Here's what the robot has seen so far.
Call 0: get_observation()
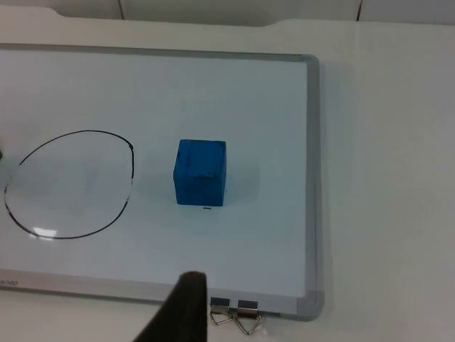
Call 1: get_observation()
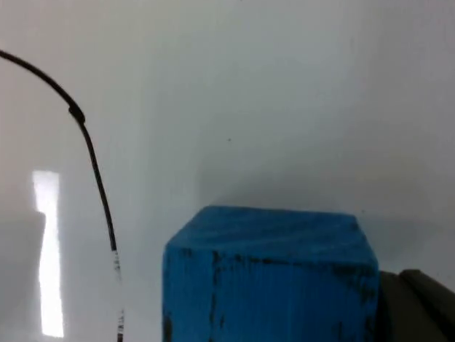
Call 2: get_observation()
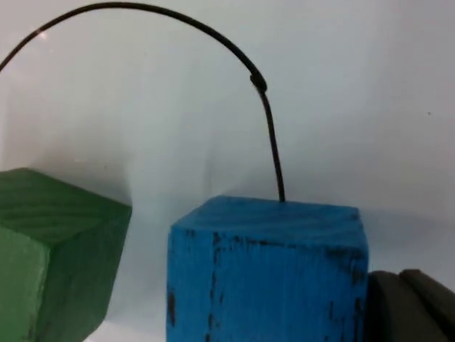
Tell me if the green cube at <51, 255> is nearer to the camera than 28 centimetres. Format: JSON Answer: {"estimate": true}
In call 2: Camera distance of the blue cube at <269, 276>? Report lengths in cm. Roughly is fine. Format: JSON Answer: {"estimate_cm": 11}
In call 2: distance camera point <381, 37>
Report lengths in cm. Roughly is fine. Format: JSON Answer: {"estimate_cm": 15}
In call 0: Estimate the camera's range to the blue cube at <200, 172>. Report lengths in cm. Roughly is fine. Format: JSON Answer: {"estimate_cm": 44}
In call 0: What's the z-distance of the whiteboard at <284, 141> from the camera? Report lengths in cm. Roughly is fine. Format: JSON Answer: {"estimate_cm": 54}
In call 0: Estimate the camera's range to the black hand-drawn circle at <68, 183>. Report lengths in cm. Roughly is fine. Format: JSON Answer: {"estimate_cm": 51}
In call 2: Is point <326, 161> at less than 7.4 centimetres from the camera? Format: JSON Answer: {"estimate": false}
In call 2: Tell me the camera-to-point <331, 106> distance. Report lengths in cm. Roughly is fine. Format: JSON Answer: {"estimate_cm": 15}
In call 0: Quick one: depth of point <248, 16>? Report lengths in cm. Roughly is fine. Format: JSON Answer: {"estimate_cm": 76}
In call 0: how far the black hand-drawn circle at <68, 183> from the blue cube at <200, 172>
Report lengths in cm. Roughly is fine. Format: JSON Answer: {"estimate_cm": 17}
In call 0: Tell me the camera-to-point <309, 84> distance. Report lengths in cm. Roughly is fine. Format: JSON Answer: {"estimate_cm": 61}
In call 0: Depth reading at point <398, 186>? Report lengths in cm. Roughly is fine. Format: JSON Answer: {"estimate_cm": 49}
